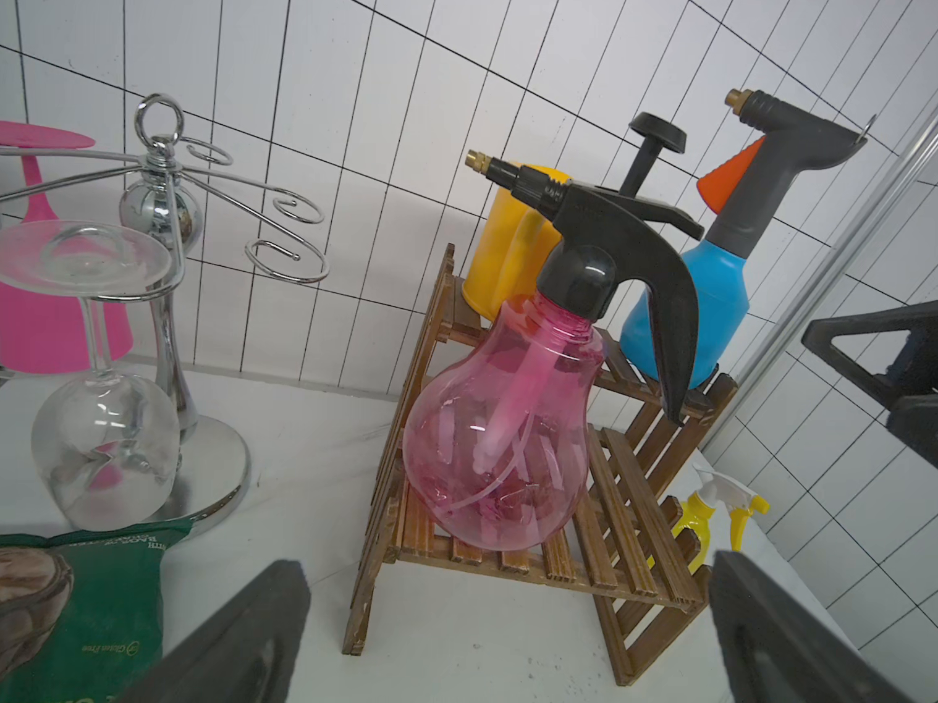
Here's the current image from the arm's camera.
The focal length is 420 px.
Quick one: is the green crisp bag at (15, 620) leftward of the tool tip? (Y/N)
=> Y
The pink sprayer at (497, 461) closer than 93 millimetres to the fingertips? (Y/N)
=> N
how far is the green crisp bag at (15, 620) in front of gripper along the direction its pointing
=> Approximately 0.085 metres.
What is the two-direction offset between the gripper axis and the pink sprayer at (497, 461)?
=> Right by 0.005 metres, down by 0.108 metres.
